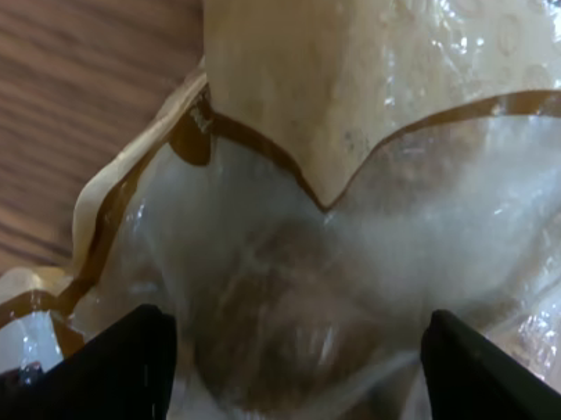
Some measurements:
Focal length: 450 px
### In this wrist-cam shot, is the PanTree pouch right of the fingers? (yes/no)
yes

